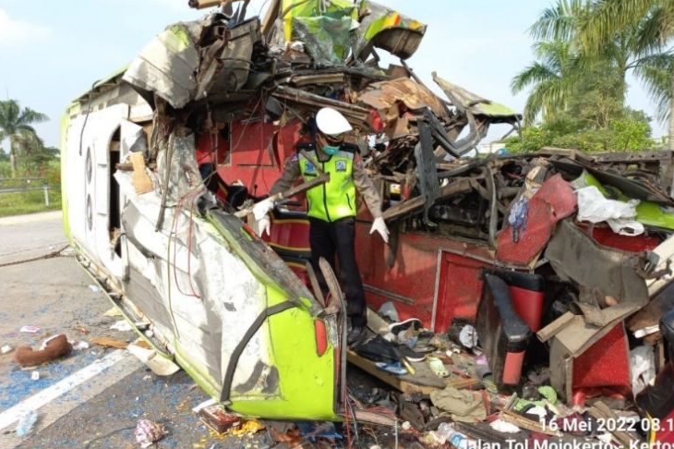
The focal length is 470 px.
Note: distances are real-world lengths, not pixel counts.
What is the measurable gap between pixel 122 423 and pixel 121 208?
1.63 metres

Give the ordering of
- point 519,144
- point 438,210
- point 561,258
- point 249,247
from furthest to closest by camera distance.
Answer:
point 519,144
point 438,210
point 561,258
point 249,247

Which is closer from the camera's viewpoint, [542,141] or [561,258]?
[561,258]

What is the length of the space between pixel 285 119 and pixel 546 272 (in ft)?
8.46

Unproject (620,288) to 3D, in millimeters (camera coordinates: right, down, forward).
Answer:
(1802, 407, 2955)

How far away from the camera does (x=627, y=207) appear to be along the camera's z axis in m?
3.22

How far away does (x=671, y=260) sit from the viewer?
295 centimetres

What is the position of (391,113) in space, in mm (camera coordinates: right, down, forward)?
(569, -1150, 4877)

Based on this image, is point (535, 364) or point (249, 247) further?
point (535, 364)

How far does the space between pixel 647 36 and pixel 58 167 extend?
924 inches

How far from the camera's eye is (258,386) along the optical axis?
2365 mm

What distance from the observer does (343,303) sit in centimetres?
245

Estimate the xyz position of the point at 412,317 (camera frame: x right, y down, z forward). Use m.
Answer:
(0.68, 0.84, 4.23)

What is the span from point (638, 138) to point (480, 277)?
10.9 metres

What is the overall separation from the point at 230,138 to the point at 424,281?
2309mm

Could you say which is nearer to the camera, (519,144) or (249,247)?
(249,247)

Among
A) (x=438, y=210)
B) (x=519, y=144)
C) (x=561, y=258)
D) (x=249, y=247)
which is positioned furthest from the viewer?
(x=519, y=144)

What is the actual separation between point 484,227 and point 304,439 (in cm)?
218

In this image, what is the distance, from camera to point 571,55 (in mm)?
14558

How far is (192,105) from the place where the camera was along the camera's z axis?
3416 millimetres

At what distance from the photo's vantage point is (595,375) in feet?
9.80

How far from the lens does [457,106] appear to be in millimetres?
5719

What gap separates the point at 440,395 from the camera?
10.1ft
